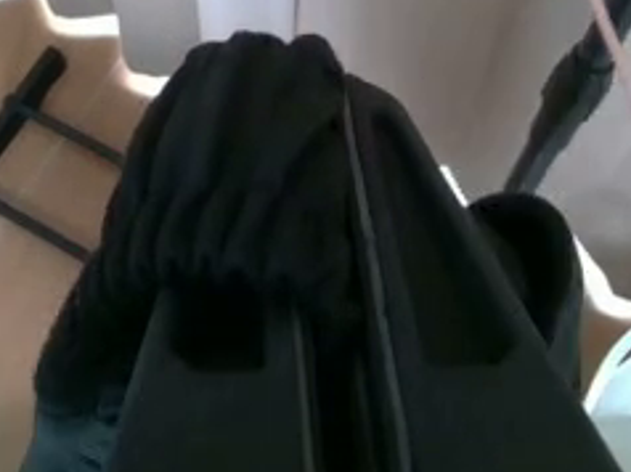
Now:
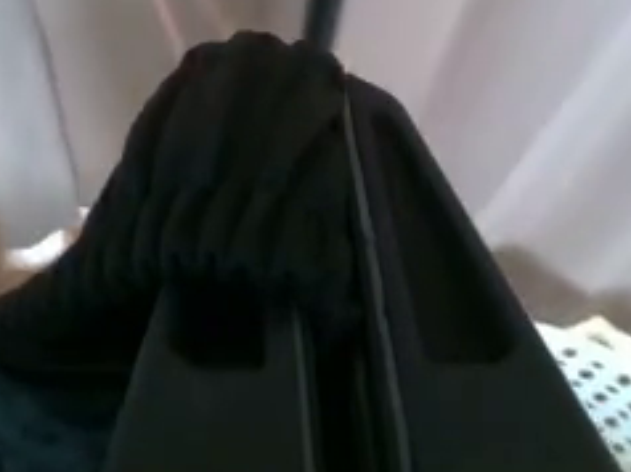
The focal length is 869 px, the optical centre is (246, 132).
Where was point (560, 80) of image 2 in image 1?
out of view
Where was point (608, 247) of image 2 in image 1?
out of view
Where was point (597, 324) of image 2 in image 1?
out of view
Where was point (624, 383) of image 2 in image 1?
out of view
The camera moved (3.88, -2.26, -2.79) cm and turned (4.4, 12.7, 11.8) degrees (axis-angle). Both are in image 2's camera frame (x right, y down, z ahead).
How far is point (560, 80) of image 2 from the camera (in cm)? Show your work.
In image 1: out of view, so can't triangulate
Estimated depth: about 83.4 cm
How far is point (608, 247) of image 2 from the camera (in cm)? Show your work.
In image 1: out of view, so can't triangulate
Estimated depth: about 108.8 cm
